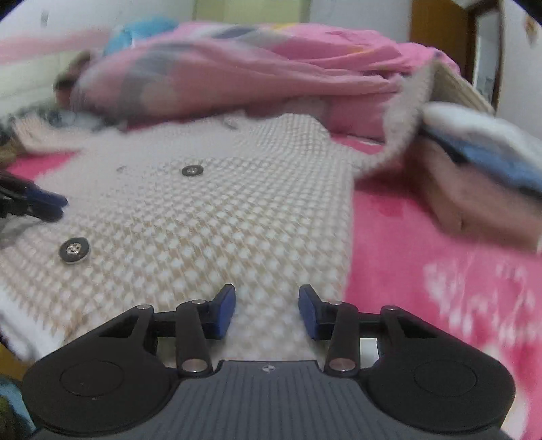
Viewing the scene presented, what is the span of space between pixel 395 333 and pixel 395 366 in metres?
0.02

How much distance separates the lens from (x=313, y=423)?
38mm

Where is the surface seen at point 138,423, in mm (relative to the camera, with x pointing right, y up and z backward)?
(-26, -38, -34)

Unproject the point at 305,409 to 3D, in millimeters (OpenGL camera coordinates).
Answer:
(8, -37, -42)

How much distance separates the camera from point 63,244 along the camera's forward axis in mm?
209

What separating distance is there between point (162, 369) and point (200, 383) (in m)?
0.01

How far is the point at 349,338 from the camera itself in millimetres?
68

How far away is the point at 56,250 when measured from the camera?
0.20 m

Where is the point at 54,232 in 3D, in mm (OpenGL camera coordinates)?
(-258, -3, -227)

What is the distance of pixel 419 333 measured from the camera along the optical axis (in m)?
0.07

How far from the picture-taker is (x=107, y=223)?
0.25m

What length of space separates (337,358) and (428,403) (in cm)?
2.8

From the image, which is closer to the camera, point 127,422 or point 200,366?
point 127,422

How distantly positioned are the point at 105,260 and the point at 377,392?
0.795ft

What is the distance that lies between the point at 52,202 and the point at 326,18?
8.115 feet

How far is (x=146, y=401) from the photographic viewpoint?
0.131ft

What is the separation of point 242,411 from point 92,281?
20.8 centimetres

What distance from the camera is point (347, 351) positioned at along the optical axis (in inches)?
2.45

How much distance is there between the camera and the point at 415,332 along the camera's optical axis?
0.07m

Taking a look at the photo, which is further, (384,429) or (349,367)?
(349,367)
